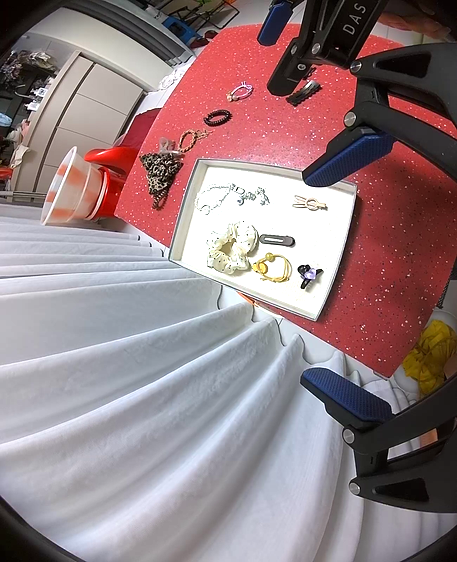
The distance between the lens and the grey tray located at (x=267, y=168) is thirty-two centimetres.
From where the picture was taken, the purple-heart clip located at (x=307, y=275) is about thirty-one centimetres away.
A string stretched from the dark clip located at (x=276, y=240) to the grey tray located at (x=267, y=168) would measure twelve centimetres.
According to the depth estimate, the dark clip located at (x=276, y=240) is thirty-four centimetres from the camera.
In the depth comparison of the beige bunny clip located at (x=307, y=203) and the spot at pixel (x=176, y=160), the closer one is the beige bunny clip located at (x=307, y=203).
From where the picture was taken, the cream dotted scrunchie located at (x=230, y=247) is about thirty-seven centimetres away.
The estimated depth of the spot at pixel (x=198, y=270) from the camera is thirty-nine centimetres.
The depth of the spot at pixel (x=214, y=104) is thirty-eight centimetres.
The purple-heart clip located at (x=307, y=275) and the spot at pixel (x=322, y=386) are twenty-three centimetres apart.
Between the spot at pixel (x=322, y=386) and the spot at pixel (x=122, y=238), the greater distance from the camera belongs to the spot at pixel (x=122, y=238).
